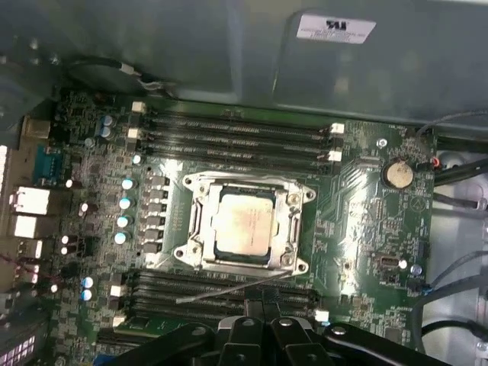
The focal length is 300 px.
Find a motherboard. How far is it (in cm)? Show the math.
Location: (200, 198)
Endpoints: (60, 227), (427, 252)
Apparent span = √((427 − 60)² + (252 − 227)²) = 368 px
Real span ≈ 28.7 cm
Depth = focal length × real span ÷ apparent span = 300 × 28.7 ÷ 368 = 23.4 cm
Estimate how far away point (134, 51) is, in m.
0.18
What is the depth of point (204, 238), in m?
0.23
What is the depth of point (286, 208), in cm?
23.0
